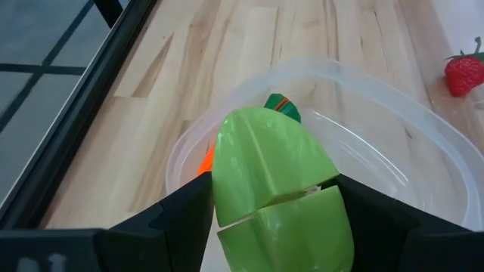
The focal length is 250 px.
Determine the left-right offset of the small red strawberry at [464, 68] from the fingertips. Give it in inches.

Around 7 in to the right.

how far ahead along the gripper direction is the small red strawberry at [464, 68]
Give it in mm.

122 mm.

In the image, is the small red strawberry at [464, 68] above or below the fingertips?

The small red strawberry at [464, 68] appears above the fingertips in the image.

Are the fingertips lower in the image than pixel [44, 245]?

No.

